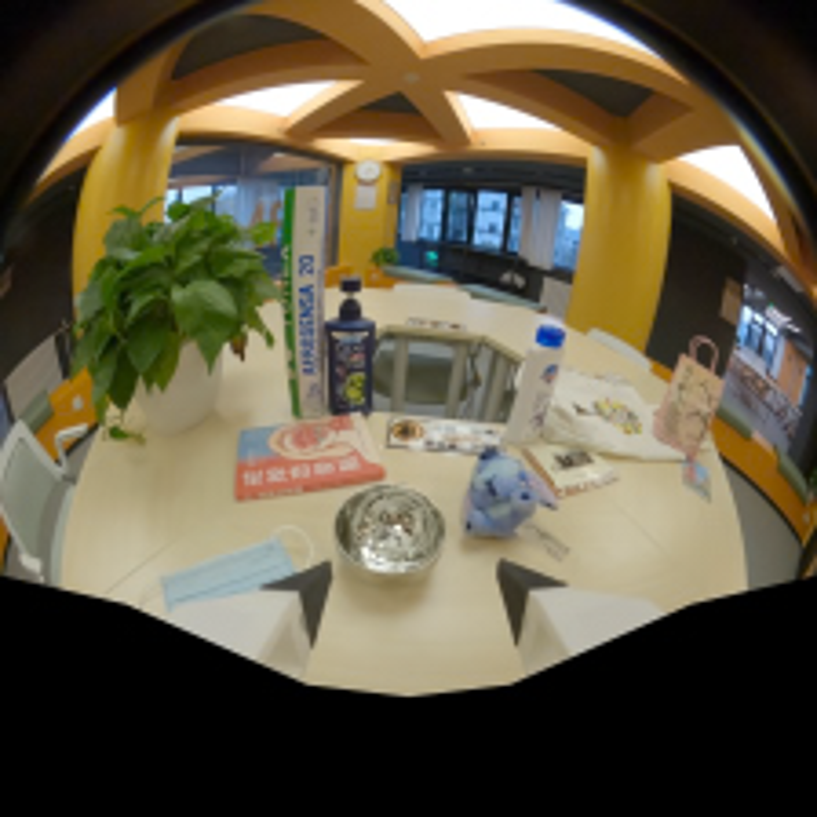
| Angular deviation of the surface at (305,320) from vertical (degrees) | 1 deg |
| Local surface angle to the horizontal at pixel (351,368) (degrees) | 90 deg |
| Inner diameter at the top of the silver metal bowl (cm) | 9.9 cm |
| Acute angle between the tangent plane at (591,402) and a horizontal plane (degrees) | 1 deg |
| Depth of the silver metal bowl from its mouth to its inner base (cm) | 4.9 cm |
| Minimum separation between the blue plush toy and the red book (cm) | 11.5 cm |
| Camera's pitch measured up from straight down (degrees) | 58 deg |
